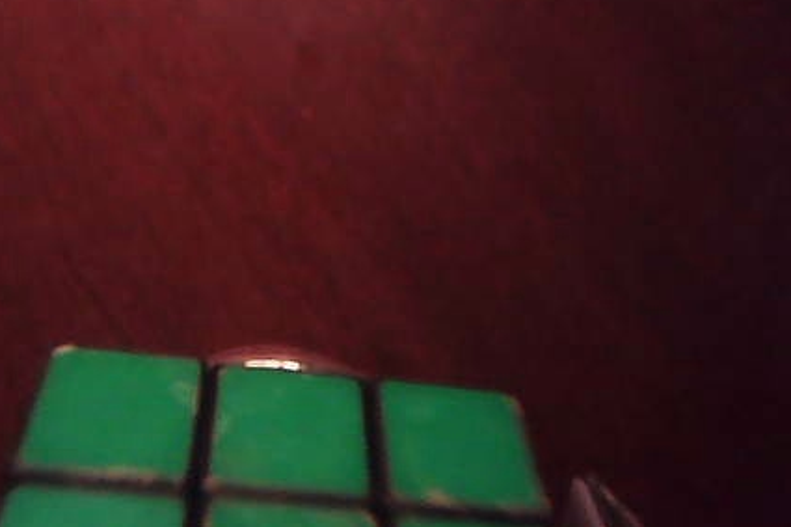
How much is the width of the cube at [458, 453]?

16 mm

How far is the cube at [458, 453] from me, looking through this camera?

93 mm

